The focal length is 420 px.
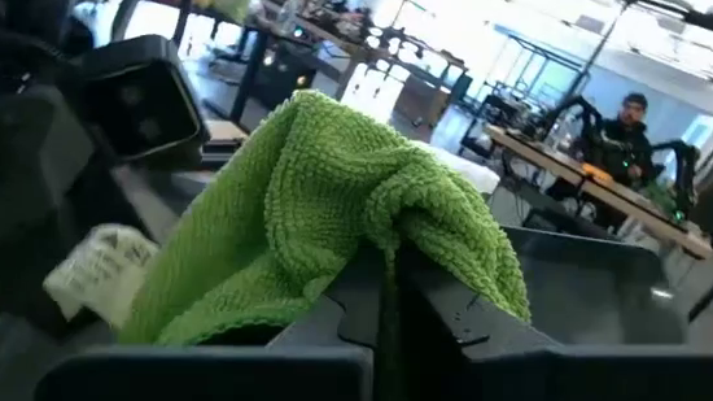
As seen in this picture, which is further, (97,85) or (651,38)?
(651,38)

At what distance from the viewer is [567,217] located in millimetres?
2290

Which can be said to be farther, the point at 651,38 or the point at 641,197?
the point at 651,38

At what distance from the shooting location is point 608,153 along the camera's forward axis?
2.33 meters

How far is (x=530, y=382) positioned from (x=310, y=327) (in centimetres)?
3.4

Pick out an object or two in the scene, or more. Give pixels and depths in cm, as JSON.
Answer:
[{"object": "cloth", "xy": [384, 234], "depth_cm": 9.4}]

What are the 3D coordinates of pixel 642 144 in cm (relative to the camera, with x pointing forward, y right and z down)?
(246.2, 169.0, -33.0)

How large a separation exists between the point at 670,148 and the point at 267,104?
9.624 ft

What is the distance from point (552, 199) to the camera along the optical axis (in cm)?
241.9

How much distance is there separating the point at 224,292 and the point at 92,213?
106mm

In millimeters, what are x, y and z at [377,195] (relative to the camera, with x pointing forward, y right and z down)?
(93, 5, -1)

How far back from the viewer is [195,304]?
102 millimetres

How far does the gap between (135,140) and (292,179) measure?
13.8 centimetres

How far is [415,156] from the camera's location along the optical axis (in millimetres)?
95

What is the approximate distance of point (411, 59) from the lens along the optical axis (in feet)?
13.47

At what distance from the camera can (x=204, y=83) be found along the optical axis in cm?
343.7

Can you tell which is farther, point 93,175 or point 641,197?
point 641,197

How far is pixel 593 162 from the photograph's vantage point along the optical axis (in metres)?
2.32
